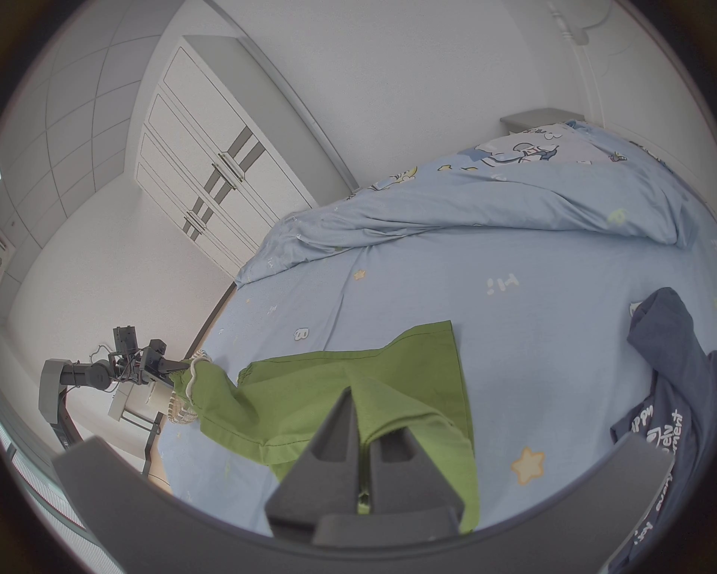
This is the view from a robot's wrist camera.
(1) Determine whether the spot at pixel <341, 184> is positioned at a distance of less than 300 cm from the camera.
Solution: yes
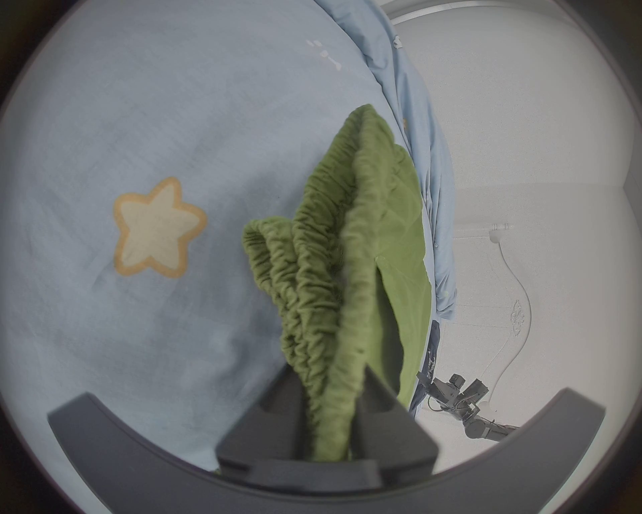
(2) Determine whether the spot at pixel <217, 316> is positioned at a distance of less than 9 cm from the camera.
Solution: yes
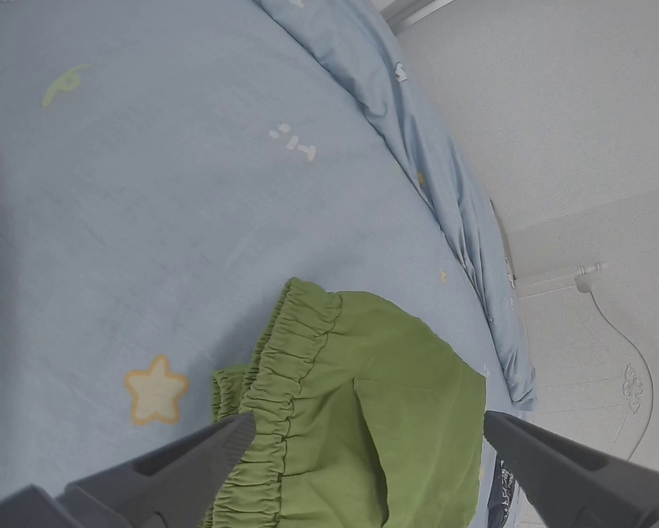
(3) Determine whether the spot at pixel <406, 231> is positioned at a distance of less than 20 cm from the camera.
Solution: no
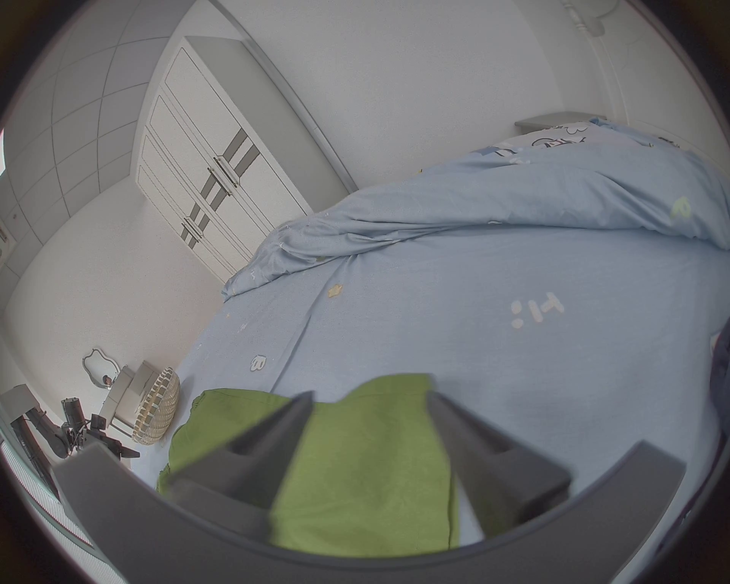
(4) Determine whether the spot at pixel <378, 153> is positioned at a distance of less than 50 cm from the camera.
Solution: no
